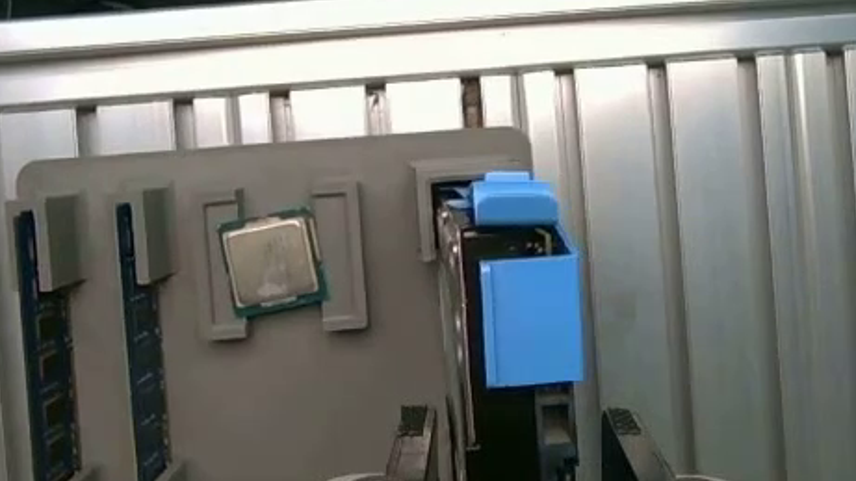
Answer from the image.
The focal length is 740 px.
Input: To grasp the processor chip located at x=272, y=259, what opening width is needed?
Output: 3.7cm
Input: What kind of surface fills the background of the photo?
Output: Ribbed silver metal
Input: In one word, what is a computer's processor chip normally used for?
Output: Computing
Input: Tell me the distance from the viewpoint to the grey parts tray located at x=348, y=422.
Output: 29.9cm
Input: Please determine how far apart the ribbed aluminium table located at x=808, y=255 and the processor chip located at x=272, y=259 are.
Output: 22.6cm
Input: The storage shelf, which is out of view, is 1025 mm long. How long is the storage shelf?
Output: The storage shelf is 1025 mm long.
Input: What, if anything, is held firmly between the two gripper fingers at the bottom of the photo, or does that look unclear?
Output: Unclear; a black part lies between them
